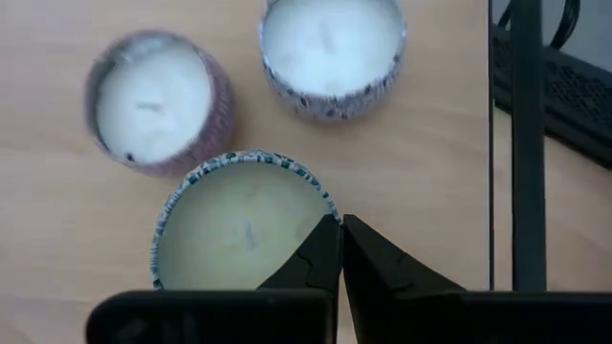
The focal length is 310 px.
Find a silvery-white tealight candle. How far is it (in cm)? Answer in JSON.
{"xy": [332, 41], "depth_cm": 12.4}
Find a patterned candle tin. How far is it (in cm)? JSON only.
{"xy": [207, 146], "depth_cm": 12.9}
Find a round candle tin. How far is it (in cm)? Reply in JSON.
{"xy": [260, 158], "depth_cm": 10.9}
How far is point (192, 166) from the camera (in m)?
0.13
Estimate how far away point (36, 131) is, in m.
0.17
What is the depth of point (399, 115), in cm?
15.2
